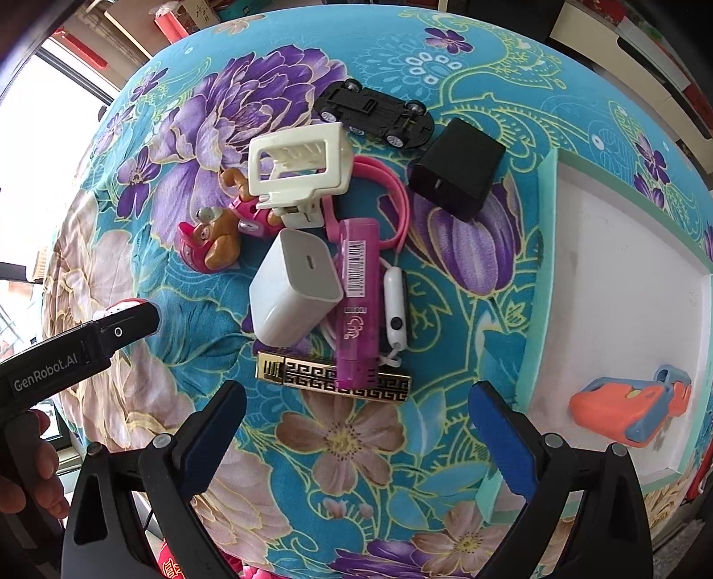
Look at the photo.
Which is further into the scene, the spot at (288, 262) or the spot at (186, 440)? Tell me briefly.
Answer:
Probably the spot at (288, 262).
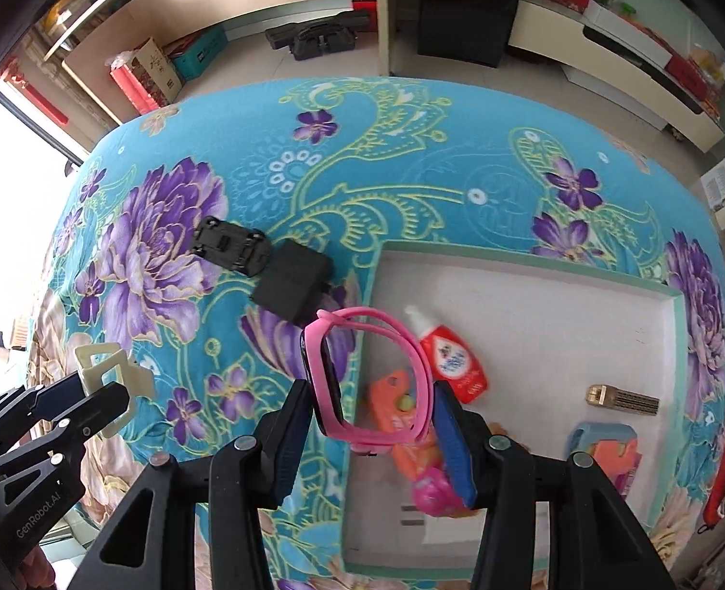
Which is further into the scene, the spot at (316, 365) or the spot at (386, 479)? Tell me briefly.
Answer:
Probably the spot at (386, 479).
